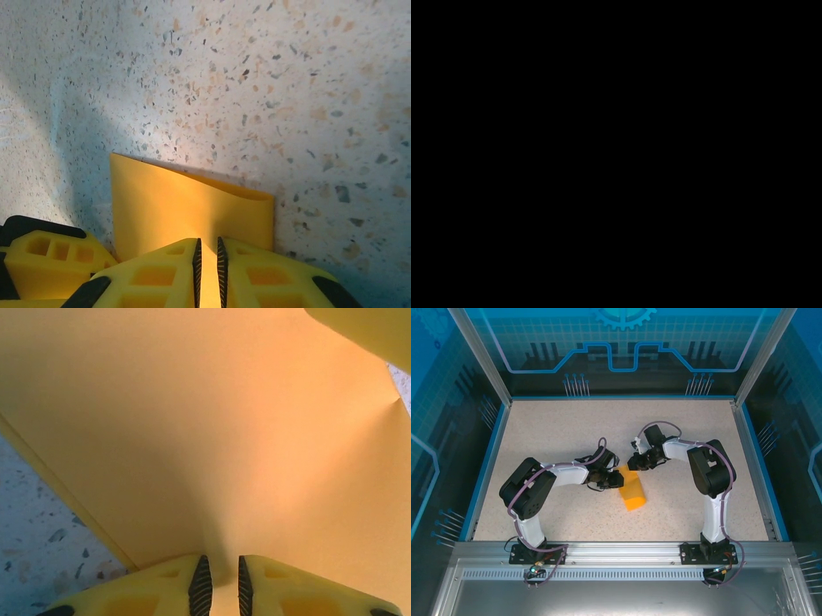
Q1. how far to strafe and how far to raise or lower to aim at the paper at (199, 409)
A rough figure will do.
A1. Left 1 cm, up 4 cm

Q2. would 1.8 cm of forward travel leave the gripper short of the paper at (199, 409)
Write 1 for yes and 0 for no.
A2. 0

